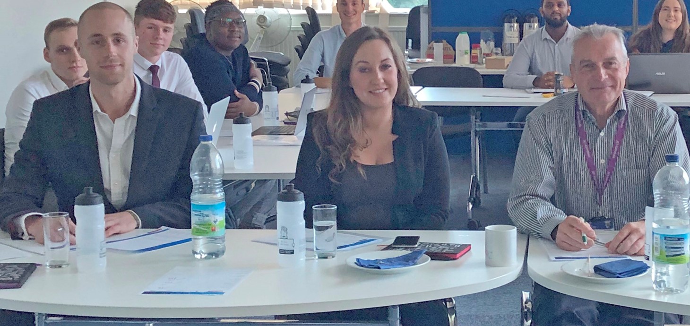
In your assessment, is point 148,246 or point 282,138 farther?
point 282,138

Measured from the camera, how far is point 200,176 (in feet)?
7.12

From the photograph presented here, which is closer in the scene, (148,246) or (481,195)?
(148,246)

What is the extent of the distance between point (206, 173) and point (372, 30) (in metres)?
0.71

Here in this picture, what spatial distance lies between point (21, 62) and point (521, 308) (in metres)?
4.33

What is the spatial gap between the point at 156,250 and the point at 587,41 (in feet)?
4.41

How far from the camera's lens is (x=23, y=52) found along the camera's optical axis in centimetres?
507

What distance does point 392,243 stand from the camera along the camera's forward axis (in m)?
1.87

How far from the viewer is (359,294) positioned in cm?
148

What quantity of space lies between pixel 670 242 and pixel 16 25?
184 inches

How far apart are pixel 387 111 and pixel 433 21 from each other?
4.71 metres

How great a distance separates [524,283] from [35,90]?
2358 mm

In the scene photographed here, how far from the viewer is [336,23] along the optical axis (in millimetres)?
9141

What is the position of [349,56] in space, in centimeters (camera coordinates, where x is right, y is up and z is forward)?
(1, 34, 237)

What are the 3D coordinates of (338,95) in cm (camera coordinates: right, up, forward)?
(-2, 22, 238)

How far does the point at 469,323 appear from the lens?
2.97 metres

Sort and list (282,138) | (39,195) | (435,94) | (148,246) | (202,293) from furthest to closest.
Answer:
(435,94)
(282,138)
(39,195)
(148,246)
(202,293)

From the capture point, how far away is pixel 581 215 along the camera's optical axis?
7.01ft

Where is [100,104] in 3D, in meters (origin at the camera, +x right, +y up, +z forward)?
(-0.75, 0.18, 2.28)

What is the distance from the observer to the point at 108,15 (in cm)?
226

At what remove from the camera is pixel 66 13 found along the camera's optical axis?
6004 mm

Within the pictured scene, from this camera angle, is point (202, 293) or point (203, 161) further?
point (203, 161)

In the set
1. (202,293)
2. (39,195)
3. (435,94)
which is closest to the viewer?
(202,293)
